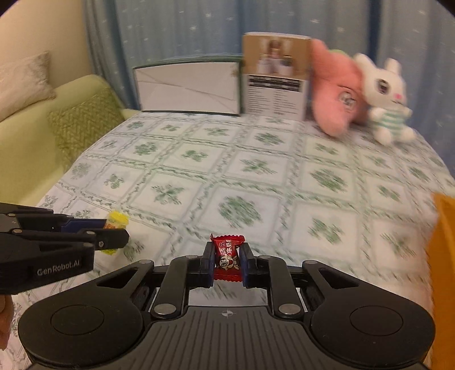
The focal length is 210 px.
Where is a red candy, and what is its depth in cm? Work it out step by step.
Location: (228, 256)
Edges: (226, 281), (227, 235)
Apparent span = √((227 - 226)² + (281 - 235)²) = 46 px
Actual span ≈ 3.1 cm
Distance from the camera = focal length × actual span / apparent span = 210 × 3.1 / 46 = 14.2 cm
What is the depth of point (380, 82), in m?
0.277
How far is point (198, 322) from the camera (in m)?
0.052
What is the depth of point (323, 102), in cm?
35.5
